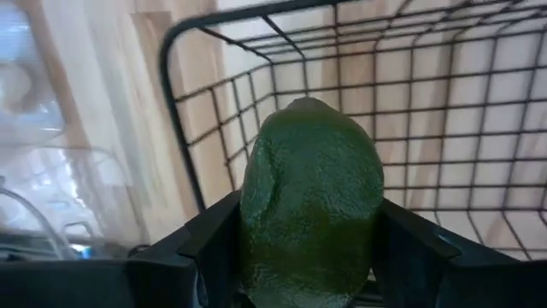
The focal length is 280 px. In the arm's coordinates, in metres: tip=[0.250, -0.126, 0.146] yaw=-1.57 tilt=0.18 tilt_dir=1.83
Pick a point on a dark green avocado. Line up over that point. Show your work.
Dark green avocado: at (309, 197)
Going straight down, the gripper lands at: (301, 204)
Gap right in the picture ≈ 0.005 m
Gap up in the picture ≈ 0.018 m
Picture right, in the arm's axes = (cos(yaw), sin(yaw)) = (cos(-1.57), sin(-1.57)) = (0.001, -1.000)
Picture up, in the arm's axes = (-sin(yaw), cos(yaw)) = (1.000, 0.001)
Move = gap right × picture right + gap up × picture up = 0.005 × (0.001, -1.000) + 0.018 × (1.000, 0.001) = (0.018, -0.005) m
Goal = tip + move = (0.250, -0.126) + (0.018, -0.005) = (0.268, -0.131) m
Distance to move = √(0.018² + (-0.005)²) = 0.019 m
Already lined up (within 0.02 m)? 0.019 < 0.02, so yes
